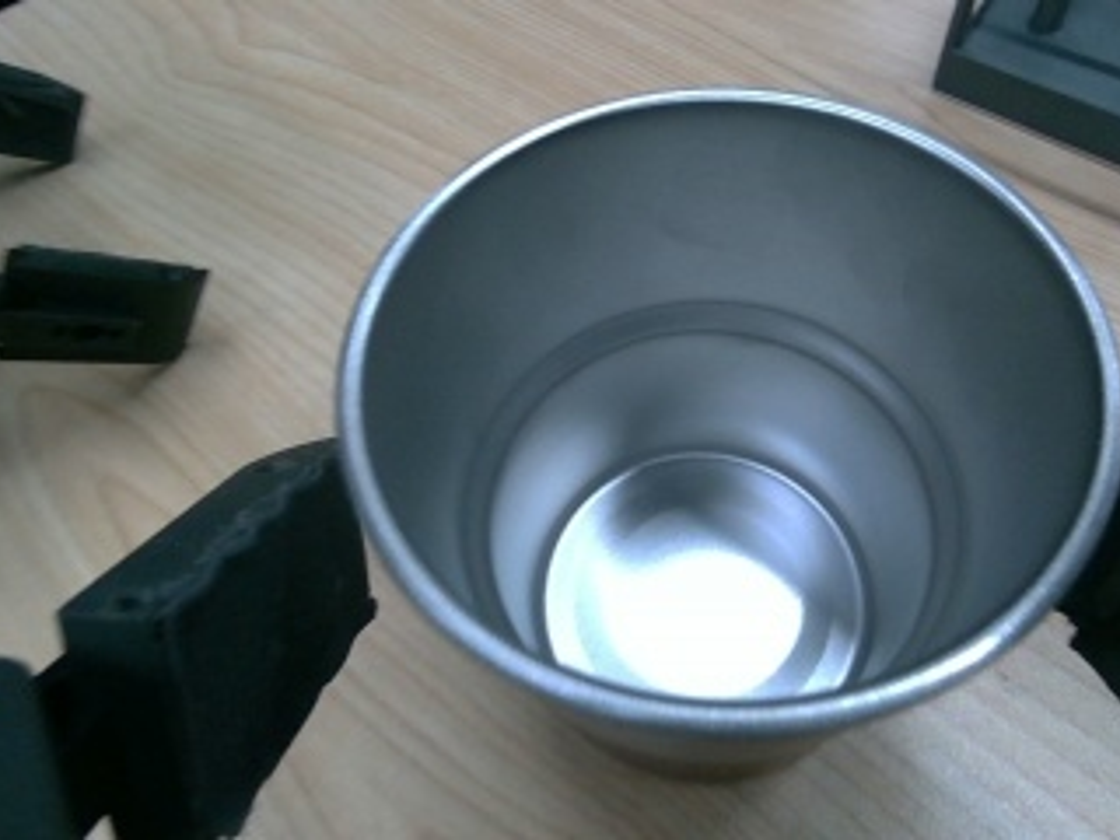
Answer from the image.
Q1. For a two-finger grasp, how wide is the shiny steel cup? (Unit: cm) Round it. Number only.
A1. 7

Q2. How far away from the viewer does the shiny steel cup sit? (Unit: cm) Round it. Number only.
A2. 14

